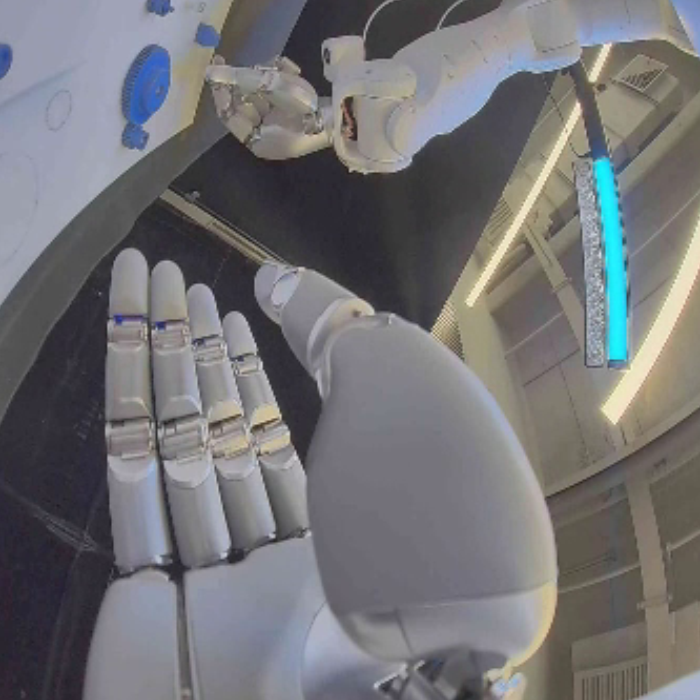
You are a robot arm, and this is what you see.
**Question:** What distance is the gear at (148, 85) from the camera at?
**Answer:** 16.4 cm

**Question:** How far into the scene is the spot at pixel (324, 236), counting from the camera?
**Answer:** 117.6 cm

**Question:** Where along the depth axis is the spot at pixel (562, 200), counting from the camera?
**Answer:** 254.0 cm

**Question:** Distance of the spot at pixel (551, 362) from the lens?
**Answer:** 241.5 cm

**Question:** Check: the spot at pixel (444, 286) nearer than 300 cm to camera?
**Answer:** yes

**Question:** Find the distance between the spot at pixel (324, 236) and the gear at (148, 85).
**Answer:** 103.5 cm

